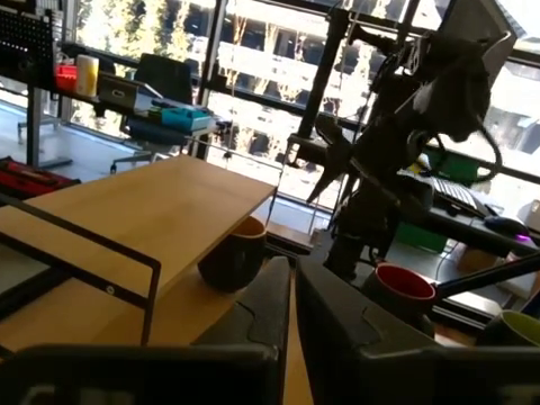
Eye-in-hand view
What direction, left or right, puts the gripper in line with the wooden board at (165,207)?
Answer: Left.
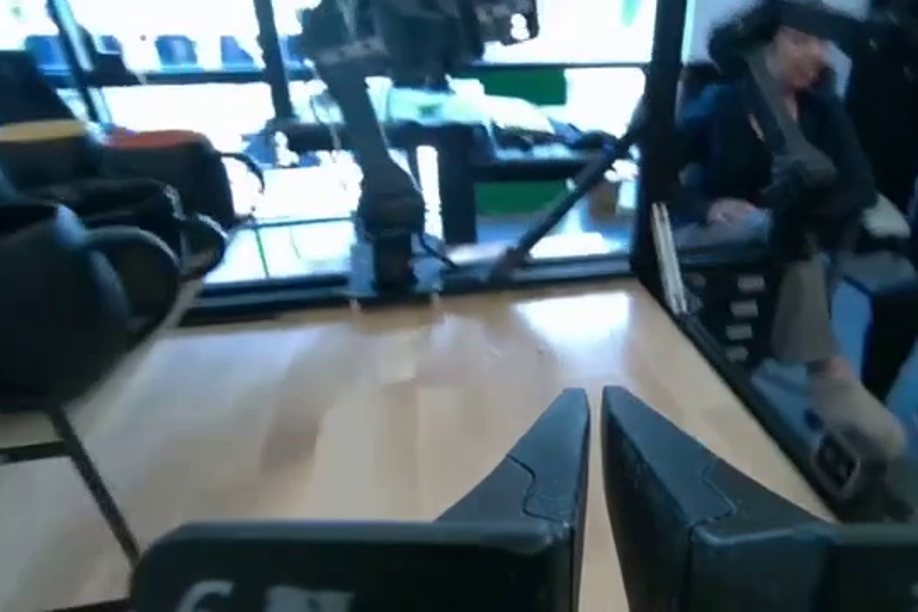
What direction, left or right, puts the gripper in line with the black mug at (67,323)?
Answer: Left.
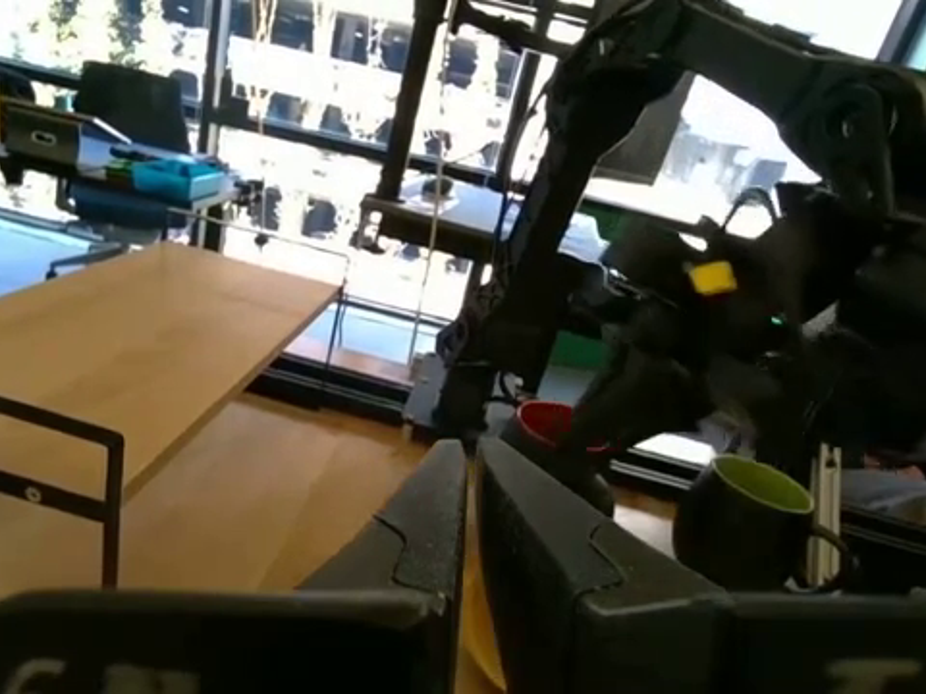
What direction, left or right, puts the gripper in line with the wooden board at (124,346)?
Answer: Left.
